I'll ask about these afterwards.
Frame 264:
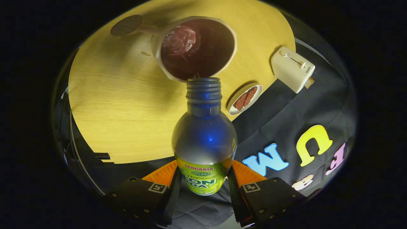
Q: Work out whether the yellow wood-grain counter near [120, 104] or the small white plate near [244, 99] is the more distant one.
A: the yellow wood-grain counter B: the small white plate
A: B
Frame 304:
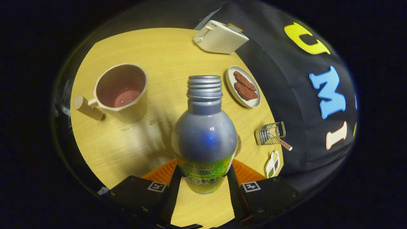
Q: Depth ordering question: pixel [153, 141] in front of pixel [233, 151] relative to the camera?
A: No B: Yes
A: A
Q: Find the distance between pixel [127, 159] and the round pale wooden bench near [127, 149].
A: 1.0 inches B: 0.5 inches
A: A
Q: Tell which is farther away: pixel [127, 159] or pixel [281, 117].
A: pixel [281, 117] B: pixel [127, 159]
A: A
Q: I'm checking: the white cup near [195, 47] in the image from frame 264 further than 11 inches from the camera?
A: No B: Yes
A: A
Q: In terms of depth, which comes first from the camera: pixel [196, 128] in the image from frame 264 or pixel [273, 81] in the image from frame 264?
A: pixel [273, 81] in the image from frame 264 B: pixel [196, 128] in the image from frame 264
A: B
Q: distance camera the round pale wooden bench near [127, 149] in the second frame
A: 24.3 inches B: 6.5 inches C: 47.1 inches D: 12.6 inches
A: B
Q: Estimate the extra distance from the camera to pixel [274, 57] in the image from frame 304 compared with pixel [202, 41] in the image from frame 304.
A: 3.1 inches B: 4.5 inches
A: B
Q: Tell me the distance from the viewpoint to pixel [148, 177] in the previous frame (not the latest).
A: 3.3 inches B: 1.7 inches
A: A
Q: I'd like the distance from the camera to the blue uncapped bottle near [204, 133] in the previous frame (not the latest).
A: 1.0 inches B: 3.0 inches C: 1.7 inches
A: B
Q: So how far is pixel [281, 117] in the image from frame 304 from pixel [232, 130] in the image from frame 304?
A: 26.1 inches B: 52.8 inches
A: A
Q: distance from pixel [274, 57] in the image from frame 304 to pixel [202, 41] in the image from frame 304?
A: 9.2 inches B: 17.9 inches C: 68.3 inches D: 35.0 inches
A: B
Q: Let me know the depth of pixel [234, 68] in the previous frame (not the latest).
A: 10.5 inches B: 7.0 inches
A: A
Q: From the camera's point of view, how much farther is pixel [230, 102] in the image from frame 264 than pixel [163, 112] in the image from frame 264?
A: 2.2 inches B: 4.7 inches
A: B
